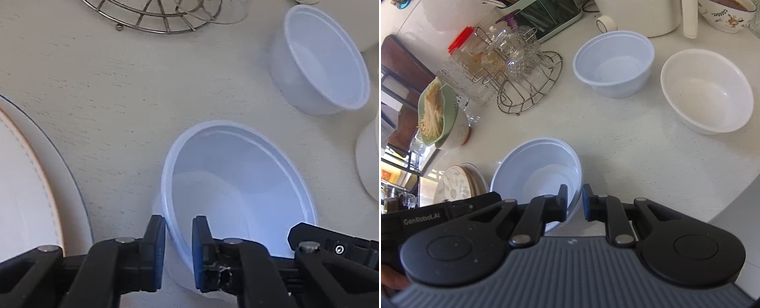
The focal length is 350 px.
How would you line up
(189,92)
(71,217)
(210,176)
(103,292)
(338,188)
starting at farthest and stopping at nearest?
(338,188), (189,92), (210,176), (71,217), (103,292)

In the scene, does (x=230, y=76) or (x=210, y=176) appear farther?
(x=230, y=76)

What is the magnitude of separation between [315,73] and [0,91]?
315mm

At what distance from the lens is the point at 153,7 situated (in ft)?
0.949

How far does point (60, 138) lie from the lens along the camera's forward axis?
0.219 meters

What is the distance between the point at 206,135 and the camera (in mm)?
212

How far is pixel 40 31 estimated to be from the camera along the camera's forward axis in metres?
0.236

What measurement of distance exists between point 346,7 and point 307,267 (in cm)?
36.8

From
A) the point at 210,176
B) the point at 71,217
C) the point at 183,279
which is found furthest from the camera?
the point at 210,176

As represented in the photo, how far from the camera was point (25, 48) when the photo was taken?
226 mm

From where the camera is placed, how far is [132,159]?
0.238 meters

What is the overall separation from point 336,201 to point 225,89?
152mm

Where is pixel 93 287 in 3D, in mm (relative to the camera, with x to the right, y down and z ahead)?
(-22, 31, 76)

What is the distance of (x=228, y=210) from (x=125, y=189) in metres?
0.072

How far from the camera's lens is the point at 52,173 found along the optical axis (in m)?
0.177

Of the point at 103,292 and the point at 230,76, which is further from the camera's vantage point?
the point at 230,76

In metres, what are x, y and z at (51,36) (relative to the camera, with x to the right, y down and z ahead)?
(-0.103, -0.087, 0.239)

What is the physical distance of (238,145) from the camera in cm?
22.7

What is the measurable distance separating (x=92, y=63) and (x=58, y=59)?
2.6 centimetres

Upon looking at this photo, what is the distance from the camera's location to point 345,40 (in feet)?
1.136

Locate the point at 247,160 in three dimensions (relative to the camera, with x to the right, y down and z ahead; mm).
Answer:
(39, 5, 235)

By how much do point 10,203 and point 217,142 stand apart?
13.0cm

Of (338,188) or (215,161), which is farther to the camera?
(338,188)
